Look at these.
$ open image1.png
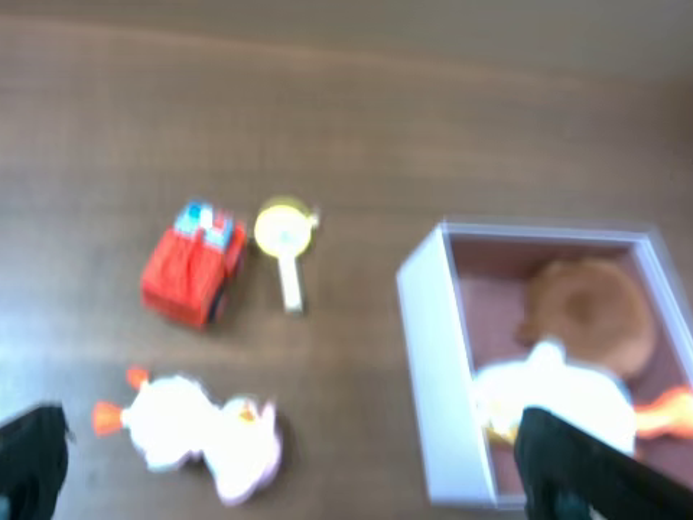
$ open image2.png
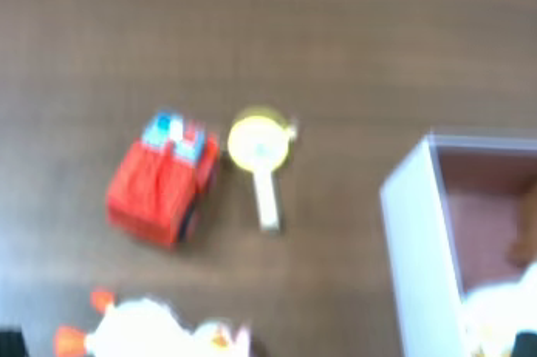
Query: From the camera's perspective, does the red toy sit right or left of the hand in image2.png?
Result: left
